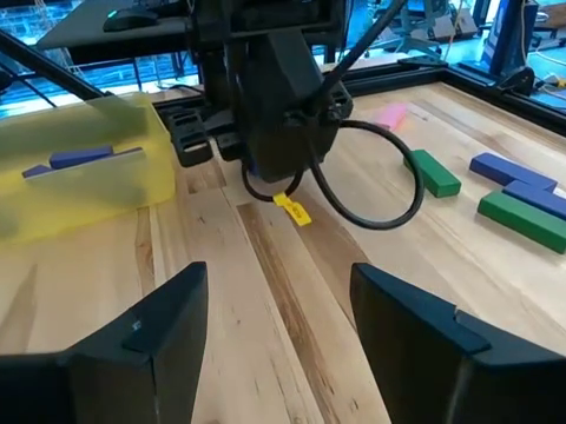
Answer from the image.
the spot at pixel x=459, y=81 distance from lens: 63.3 cm.
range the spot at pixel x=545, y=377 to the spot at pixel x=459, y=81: 67.5 cm.
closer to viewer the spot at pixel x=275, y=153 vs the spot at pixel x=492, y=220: The spot at pixel x=275, y=153.
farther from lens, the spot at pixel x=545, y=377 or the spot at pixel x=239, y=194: The spot at pixel x=239, y=194.
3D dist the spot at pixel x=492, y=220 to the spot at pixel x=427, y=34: 357.3 cm.
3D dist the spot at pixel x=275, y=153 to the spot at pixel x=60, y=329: 20.4 cm.
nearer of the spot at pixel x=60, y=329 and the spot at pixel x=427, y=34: The spot at pixel x=60, y=329.
